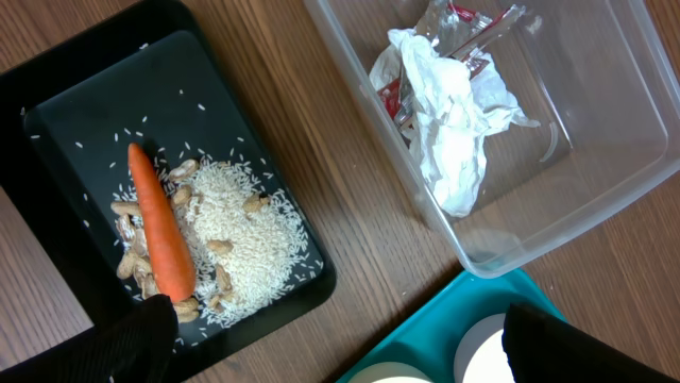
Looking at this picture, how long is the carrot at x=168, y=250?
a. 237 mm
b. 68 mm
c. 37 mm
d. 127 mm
d.

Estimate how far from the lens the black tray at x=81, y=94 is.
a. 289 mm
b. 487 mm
a.

